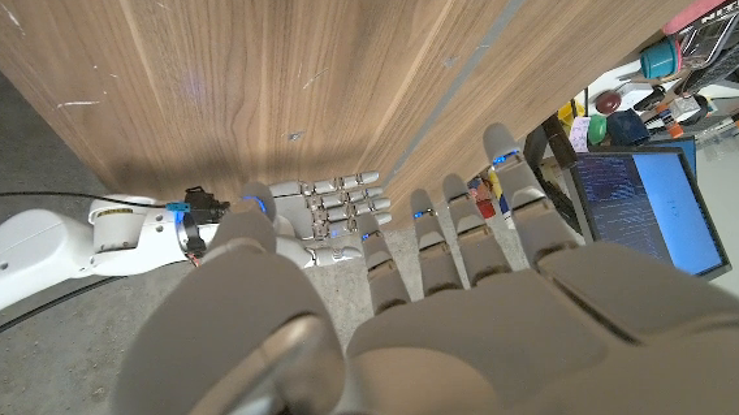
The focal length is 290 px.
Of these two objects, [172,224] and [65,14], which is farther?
[172,224]

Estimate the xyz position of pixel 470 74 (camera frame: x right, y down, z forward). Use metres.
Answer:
(0.138, -0.166, 0.403)

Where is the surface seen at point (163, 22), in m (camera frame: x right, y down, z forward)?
(-0.176, -0.144, 0.252)

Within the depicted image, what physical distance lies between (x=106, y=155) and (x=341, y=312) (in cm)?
63.6

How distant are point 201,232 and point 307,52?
0.800 ft

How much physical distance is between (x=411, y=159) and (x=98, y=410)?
0.810 metres

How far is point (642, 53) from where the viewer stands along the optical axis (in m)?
0.647

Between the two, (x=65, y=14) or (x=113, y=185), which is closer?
(x=65, y=14)

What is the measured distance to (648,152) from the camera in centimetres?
85.4

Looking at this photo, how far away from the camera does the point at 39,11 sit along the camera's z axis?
22.5 centimetres

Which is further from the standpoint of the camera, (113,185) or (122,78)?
(113,185)

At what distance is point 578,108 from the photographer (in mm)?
768

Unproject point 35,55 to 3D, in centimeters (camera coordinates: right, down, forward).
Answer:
(-28.3, -11.8, 25.0)

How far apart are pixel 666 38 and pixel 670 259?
495 millimetres

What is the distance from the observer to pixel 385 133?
47.8 centimetres

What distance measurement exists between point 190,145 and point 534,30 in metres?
0.458

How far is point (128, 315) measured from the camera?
66.5cm

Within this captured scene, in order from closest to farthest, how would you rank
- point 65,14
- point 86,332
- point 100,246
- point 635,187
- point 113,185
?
point 65,14 < point 100,246 < point 113,185 < point 86,332 < point 635,187

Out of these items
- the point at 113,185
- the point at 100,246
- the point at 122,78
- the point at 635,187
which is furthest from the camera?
the point at 635,187

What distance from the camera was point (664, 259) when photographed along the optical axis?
2.404ft

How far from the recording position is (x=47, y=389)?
1.879 ft

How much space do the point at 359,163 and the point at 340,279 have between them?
0.440 meters

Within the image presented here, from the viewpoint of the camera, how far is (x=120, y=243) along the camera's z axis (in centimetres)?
35.5
